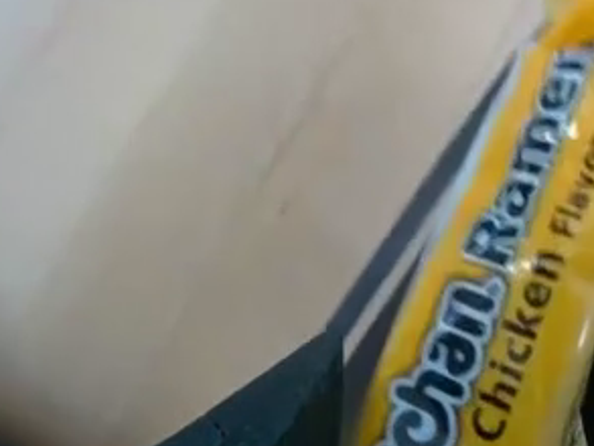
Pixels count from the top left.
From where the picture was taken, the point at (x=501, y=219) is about 0.088 metres away.
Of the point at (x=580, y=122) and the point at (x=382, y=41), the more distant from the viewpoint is the point at (x=382, y=41).
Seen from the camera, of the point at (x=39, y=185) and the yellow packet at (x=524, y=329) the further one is the point at (x=39, y=185).
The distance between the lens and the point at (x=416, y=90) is 0.211 metres.
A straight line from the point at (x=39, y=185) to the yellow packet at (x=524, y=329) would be 0.190 metres long.
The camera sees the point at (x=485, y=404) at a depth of 0.081 metres.
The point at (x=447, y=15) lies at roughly 0.213 metres from the camera.
